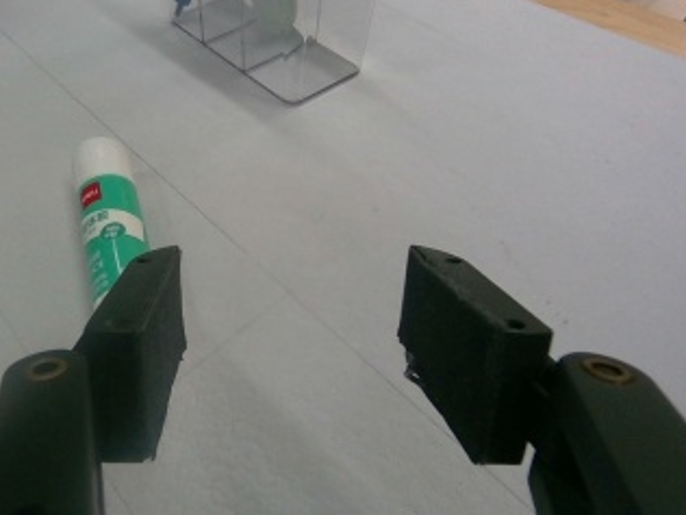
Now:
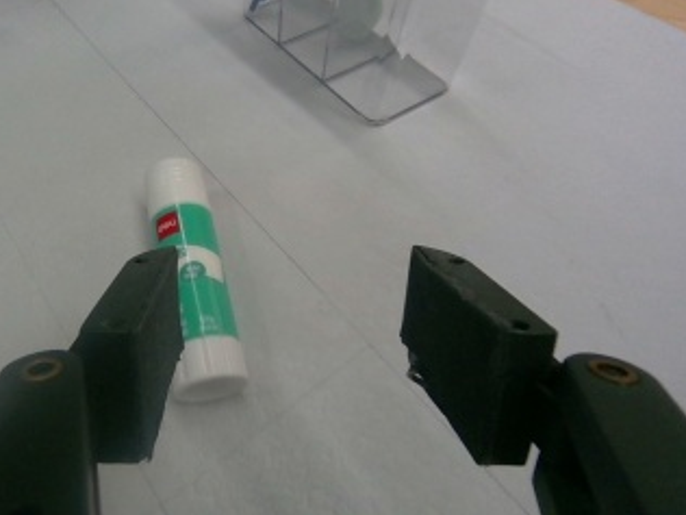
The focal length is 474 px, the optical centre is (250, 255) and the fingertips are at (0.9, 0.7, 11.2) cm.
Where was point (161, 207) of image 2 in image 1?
[85, 180]
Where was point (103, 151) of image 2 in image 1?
[35, 144]
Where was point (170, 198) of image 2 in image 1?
[94, 173]
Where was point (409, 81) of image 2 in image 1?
[323, 67]
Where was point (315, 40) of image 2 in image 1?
[236, 37]
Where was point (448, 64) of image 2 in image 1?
[358, 50]
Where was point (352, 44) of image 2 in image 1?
[270, 39]
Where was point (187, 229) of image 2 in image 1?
[110, 197]
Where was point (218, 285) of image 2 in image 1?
[139, 244]
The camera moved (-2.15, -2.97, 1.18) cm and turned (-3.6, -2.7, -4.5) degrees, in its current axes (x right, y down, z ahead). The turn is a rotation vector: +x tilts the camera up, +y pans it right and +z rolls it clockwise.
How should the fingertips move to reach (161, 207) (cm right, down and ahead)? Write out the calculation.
Match in image 1: (85, 180)
Lens distortion: small
With the camera's turn undone = (85, 180) rotated by (3.6, 2.7, 4.5) degrees = (115, 139)
Shift in y = 139 - 207 = -68 px
Pixels from centre = 139 - 255 = -116 px
Depth = (focal length × move down - pixels from centre × move ahead) / shift = (474 × (-2.97) - (-116) × 1.18) / (-68) = (-1407.78 - (-136.88)) / (-68) = -1270.9 / (-68) = 18.7 cm
Right of the camera = (x - centre x) × depth / focal length = (161 - 250) × 18.7 / 474 = -3.5 cm
Down from the camera = (y - centre y) × depth / focal length = (207 - 255) × 18.7 / 474 = -1.9 cm
Offset = (right, down, depth) - fingertips = (-3.5, -1.9, 18.7) - (0.9, 0.7, 11.2) = (-4.4, -2.6, 7.5) cm
Between the fingers? no
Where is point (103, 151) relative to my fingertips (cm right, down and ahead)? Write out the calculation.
Match in image 1: (35, 144)
Lens distortion: small
With the camera's turn undone = (35, 144) rotated by (3.6, 2.7, 4.5) degrees = (68, 99)
Shift in y = 99 - 151 = -52 px
Pixels from centre = 99 - 255 = -156 px
Depth = (focal length × move down - pixels from centre × move ahead) / shift = (474 × (-2.97) - (-156) × 1.18) / (-52) = (-1407.78 - (-184.08)) / (-52) = -1223.7 / (-52) = 23.5 cm
Right of the camera = (x - centre x) × depth / focal length = (103 - 250) × 23.5 / 474 = -7.3 cm
Down from the camera = (y - centre y) × depth / focal length = (151 - 255) × 23.5 / 474 = -5.2 cm
Offset = (right, down, depth) - fingertips = (-7.3, -5.2, 23.5) - (0.9, 0.7, 11.2) = (-8.2, -5.9, 12.3) cm
Between the fingers? no
